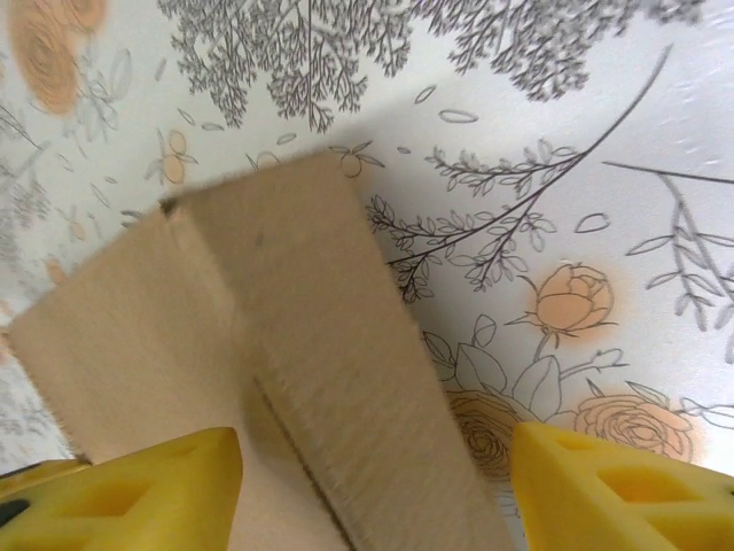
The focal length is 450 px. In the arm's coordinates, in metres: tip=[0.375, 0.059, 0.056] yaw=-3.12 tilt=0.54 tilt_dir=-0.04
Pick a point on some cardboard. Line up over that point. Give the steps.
Cardboard: pixel (246, 310)
Where the gripper would land: (376, 445)
Error right in the image ≈ -0.017 m
Error up in the image ≈ 0.033 m
Image right, in the arm's axes = (cos(yaw), sin(yaw)) = (cos(-3.12), sin(-3.12)) = (-1.000, -0.022)
Image up, in the arm's axes = (-sin(yaw), cos(yaw)) = (0.022, -1.000)
Move = error right * image right + error up * image up = -0.017 * (-1.000, -0.022) + 0.033 * (0.022, -1.000) = (0.018, -0.033) m
Goal = tip + move = (0.375, 0.059) + (0.018, -0.033) = (0.393, 0.026) m
Distance to move = sqrt(0.018^2 + (-0.033)^2) = 0.038 m
Lined up to begin with (within 0.02 m)? 0.038 >= 0.02, so no
